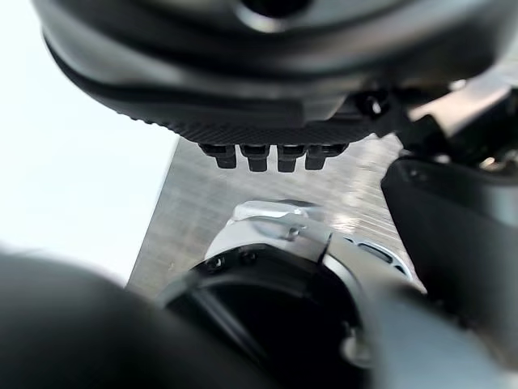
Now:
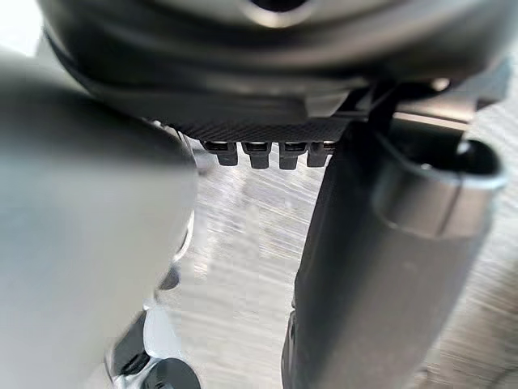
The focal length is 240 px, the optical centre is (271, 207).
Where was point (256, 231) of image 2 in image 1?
hidden
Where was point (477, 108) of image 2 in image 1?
moved
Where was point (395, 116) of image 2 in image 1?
moved
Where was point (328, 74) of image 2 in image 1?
on the gripper
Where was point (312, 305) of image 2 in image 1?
on the gripper
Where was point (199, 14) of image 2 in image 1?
on the gripper
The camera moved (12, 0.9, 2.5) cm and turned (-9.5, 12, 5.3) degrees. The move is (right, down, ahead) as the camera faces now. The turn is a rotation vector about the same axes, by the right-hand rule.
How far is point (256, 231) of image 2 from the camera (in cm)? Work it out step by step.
Same point in image 1: hidden, so can't triangulate
Depth ≈ 64.3 cm
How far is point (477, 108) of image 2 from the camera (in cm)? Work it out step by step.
Same point in image 1: it moved, so can't triangulate
Depth ≈ 4.3 cm
